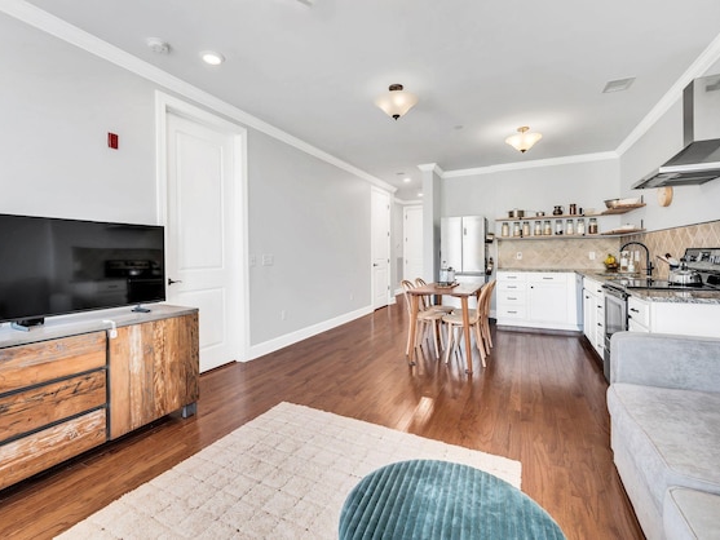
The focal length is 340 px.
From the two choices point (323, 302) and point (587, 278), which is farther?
point (323, 302)

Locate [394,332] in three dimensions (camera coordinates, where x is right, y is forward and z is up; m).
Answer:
(0.53, 5.17, -0.95)

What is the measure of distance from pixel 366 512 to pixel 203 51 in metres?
3.14

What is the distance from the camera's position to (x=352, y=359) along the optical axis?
3.87 meters

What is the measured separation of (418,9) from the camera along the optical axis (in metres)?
2.21

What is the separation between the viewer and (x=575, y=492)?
5.57 ft

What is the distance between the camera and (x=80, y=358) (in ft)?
6.27

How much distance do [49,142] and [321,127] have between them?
2672 millimetres

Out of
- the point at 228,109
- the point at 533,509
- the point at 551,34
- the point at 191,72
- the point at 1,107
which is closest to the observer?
the point at 533,509

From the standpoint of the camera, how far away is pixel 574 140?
15.6 ft

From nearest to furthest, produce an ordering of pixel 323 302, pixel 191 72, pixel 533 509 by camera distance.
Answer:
pixel 533 509
pixel 191 72
pixel 323 302

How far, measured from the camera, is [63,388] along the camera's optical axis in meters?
1.83

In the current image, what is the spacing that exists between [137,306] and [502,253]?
5.53 m

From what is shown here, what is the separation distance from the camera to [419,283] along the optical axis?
4.79m

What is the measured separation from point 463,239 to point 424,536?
5359mm

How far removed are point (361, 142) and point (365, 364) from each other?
3.00 metres

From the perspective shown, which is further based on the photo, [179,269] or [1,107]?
[179,269]

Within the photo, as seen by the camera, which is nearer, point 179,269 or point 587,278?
point 179,269

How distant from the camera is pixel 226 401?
9.17 feet

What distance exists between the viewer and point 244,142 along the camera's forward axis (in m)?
3.76

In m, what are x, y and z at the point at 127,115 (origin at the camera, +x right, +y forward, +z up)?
(-1.84, 2.67, 1.22)

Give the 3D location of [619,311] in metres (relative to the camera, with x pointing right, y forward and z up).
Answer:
(2.19, 2.88, -0.35)

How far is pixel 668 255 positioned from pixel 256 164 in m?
4.53
